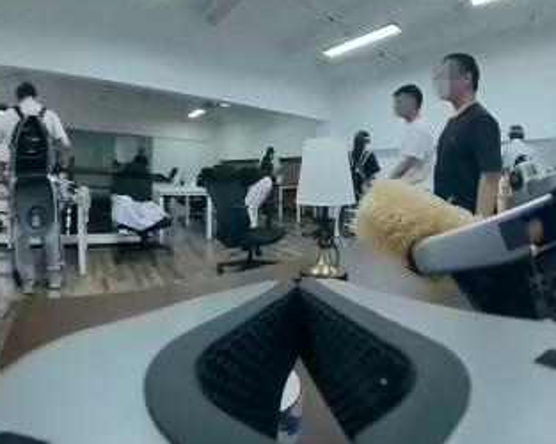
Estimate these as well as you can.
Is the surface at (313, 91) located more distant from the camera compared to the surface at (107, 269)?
Yes.
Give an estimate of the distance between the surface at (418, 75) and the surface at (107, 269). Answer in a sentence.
As the crow flies, the surface at (418, 75) to the surface at (107, 269) is 16.6 feet.
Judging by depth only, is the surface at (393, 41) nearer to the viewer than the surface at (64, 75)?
No.
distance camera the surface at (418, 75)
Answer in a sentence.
The surface at (418, 75) lies at roughly 11.9 feet from the camera.
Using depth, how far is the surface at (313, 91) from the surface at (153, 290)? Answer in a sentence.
As the crow flies, the surface at (313, 91) to the surface at (153, 290) is 16.7 feet.
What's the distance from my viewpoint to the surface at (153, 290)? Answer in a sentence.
The camera is separated from the surface at (153, 290) by 2.2 feet.
